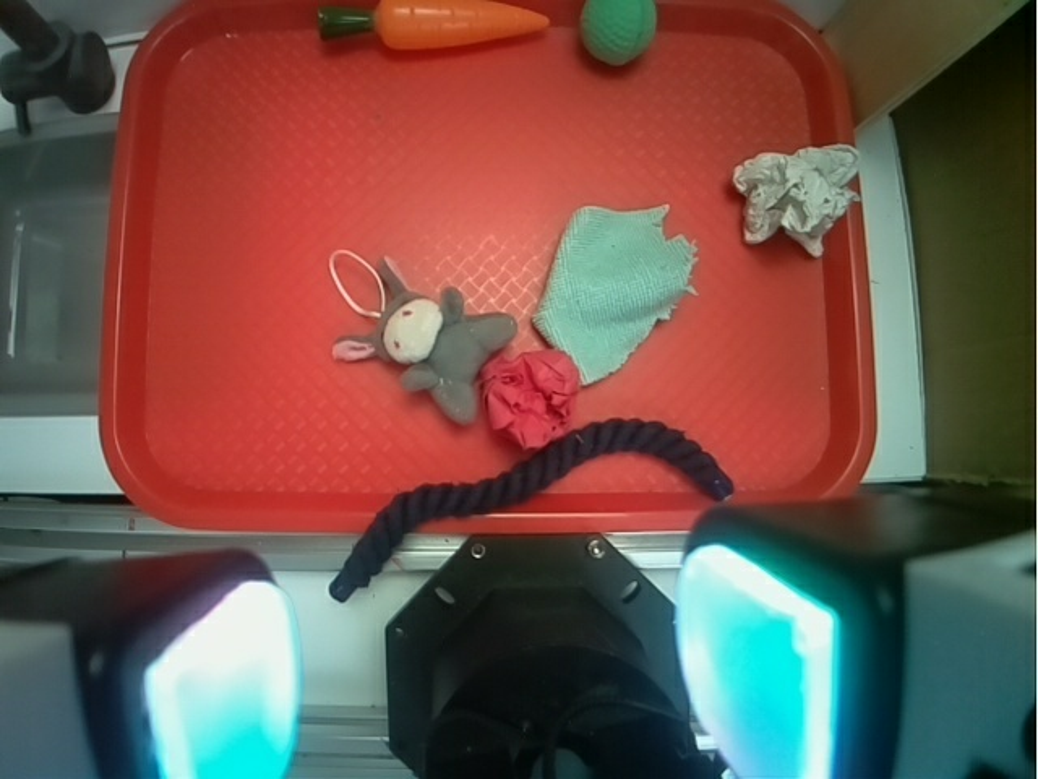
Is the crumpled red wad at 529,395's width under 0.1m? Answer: yes
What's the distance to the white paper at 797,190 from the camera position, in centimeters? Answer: 26cm
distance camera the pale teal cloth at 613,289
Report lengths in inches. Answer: 11in
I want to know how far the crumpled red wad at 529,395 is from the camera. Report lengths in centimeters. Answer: 25cm
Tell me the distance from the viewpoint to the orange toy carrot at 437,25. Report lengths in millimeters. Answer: 289mm
